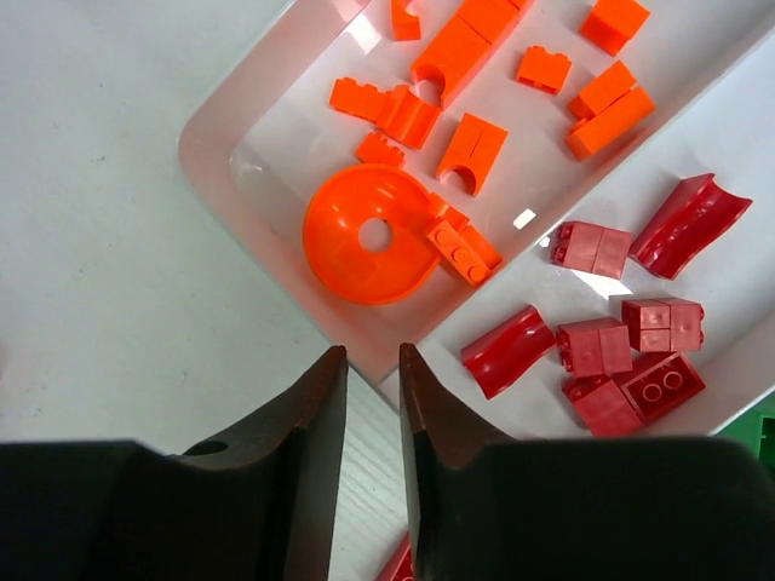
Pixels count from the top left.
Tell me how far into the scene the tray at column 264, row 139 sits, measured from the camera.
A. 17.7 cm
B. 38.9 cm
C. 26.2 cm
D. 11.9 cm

A. 17.7 cm

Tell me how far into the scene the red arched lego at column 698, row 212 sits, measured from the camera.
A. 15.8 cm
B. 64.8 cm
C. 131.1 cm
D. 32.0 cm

A. 15.8 cm

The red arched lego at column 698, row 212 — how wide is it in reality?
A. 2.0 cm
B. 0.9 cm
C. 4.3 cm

A. 2.0 cm

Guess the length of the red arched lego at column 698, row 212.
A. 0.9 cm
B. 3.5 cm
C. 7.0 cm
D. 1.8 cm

B. 3.5 cm

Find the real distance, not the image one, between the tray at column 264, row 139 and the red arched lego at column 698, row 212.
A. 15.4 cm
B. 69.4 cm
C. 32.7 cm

A. 15.4 cm

